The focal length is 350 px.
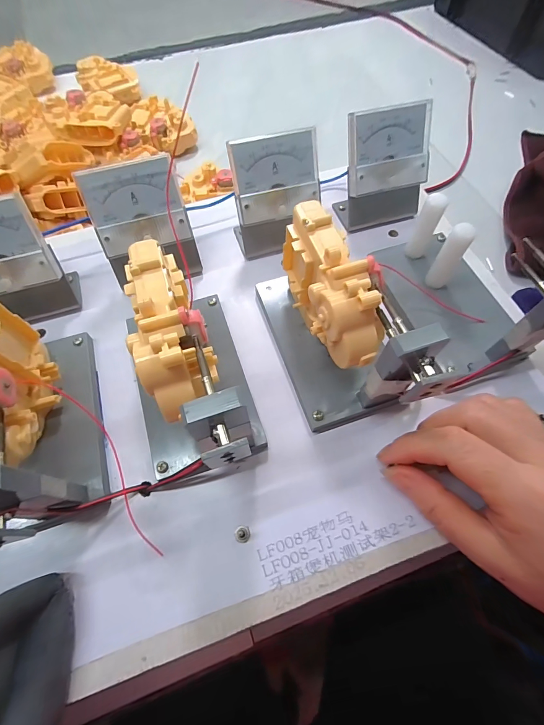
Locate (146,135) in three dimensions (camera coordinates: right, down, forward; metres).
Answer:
(-0.159, -0.288, 0.442)

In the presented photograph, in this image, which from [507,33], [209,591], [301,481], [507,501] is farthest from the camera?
[507,33]

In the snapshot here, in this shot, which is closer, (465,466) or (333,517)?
(465,466)

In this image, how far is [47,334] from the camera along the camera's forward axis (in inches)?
10.14

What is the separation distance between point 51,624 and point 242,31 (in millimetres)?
848

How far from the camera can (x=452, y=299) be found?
263 millimetres

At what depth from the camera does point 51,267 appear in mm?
236

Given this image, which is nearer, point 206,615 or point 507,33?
point 206,615

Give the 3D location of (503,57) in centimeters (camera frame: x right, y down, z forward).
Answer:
(37.2, -49.0, 56.0)

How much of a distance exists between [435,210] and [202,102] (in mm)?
438

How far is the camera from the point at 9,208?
217 millimetres

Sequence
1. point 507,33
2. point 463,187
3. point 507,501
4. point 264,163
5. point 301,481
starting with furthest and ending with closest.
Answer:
point 507,33, point 463,187, point 264,163, point 301,481, point 507,501

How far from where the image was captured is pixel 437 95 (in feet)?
1.721

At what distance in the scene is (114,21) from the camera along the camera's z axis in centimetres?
61.8

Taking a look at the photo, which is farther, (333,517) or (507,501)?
(333,517)

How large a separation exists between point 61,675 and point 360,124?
37.3 centimetres

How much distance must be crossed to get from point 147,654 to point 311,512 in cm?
10.7

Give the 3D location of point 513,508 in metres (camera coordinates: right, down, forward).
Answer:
(0.111, 0.067, 0.160)

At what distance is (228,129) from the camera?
0.479 m

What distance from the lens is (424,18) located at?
2.116 ft

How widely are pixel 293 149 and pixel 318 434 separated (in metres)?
0.202

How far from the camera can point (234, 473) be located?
0.705ft

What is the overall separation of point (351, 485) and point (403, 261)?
179 millimetres
